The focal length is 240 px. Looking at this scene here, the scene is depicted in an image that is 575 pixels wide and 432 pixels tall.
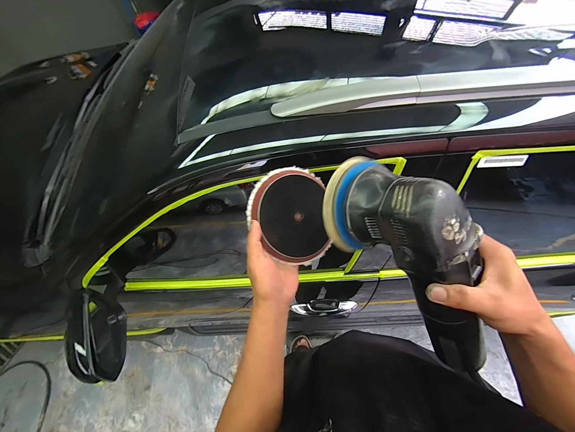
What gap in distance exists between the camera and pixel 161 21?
4.228 ft

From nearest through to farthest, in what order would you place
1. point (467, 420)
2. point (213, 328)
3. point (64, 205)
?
point (467, 420), point (64, 205), point (213, 328)

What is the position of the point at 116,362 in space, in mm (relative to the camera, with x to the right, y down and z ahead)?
(-510, 438, 726)

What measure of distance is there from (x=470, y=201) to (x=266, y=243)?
6.050 ft

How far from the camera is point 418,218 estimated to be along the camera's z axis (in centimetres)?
22.8

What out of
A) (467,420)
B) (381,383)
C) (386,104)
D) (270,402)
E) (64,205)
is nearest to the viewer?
(467,420)

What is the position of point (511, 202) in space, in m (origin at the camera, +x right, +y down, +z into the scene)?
(1.437, -0.086, 1.564)

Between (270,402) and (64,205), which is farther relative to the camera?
(64,205)

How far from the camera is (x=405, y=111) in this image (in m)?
0.53

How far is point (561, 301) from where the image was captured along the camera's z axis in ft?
3.88

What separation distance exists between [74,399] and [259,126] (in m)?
2.41

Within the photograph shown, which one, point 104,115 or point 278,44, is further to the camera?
point 278,44

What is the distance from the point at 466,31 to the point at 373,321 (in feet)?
5.81

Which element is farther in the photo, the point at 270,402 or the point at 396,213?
the point at 270,402

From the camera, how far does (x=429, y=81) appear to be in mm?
521

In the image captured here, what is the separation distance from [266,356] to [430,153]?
1.733ft

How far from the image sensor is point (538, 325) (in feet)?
0.80

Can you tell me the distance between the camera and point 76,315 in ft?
2.23

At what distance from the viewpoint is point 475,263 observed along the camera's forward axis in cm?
25.4

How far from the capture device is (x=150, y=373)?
5.721 ft

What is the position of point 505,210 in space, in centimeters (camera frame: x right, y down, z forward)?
(144.4, -3.4, 161.2)

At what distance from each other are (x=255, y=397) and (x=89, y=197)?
43.69 inches

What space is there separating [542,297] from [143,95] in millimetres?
2357
